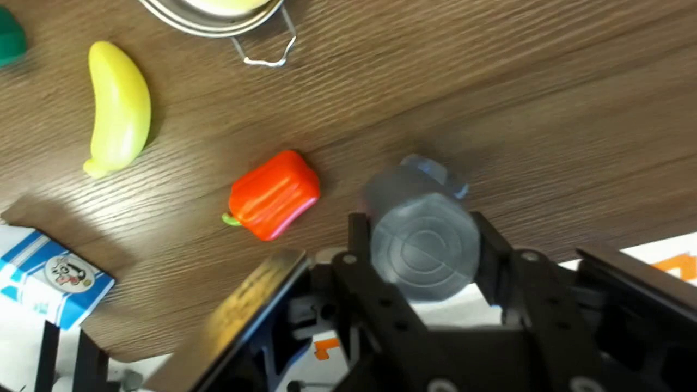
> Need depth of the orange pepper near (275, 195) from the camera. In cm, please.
It's roughly 25.5 centimetres from the lens.
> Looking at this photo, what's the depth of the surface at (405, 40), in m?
Estimated at 0.237 metres.
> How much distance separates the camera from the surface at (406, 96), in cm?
About 25.2 centimetres.
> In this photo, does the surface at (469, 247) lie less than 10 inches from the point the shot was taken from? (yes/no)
Yes
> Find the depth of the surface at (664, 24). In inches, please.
It's roughly 8.9 inches from the lens.
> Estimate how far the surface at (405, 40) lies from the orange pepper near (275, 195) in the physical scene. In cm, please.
It's about 12.3 centimetres.
